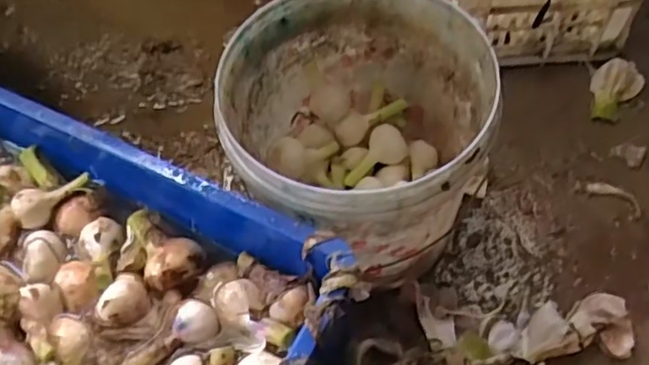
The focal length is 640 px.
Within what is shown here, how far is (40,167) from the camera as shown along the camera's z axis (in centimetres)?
64.7

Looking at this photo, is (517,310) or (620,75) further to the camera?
(620,75)

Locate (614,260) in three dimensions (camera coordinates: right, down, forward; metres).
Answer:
(0.331, 0.089, 0.719)

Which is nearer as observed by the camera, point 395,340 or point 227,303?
point 227,303

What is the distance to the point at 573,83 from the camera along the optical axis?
883mm

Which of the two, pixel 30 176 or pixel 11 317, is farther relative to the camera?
pixel 30 176

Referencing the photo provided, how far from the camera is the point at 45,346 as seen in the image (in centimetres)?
54.1

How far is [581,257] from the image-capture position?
0.73m

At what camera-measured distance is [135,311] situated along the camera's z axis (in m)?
0.56

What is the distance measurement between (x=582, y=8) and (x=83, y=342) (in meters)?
0.72

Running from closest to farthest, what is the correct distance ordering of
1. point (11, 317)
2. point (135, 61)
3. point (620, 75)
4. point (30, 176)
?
point (11, 317)
point (30, 176)
point (620, 75)
point (135, 61)

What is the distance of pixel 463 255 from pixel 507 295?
0.226ft

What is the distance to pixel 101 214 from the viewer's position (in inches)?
24.31

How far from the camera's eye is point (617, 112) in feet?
2.78

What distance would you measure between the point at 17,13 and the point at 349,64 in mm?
611

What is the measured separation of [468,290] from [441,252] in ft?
0.18

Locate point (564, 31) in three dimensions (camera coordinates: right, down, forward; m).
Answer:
(0.325, -0.204, 0.860)

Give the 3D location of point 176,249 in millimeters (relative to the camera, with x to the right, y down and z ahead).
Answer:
(-134, 61, 577)

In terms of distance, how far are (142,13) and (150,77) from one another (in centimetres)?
14.4

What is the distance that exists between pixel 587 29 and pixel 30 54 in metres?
0.81

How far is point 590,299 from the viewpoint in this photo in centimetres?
69.8

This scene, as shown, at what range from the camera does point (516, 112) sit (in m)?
0.86

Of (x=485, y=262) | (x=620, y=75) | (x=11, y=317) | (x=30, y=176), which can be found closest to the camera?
(x=11, y=317)
